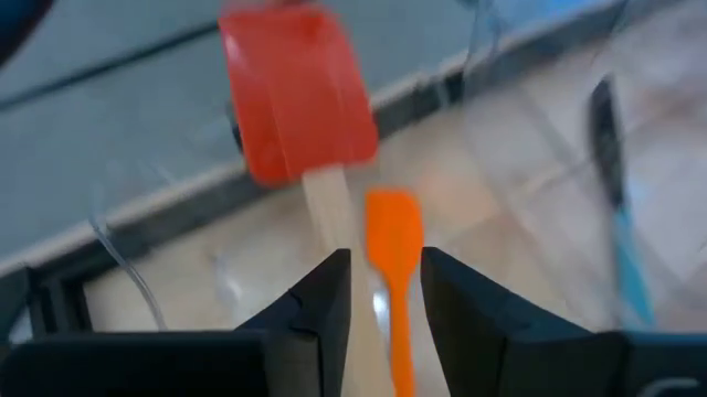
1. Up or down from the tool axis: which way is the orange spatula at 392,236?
Shift down.
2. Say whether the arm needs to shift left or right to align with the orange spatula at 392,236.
My answer: right.
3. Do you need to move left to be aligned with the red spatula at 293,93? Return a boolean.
True
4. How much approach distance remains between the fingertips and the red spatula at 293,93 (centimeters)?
7.0 cm forward.
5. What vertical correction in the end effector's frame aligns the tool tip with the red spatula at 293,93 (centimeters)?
Move 4.7 cm up.
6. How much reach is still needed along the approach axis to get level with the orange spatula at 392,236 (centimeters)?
That'd be 11.8 cm.
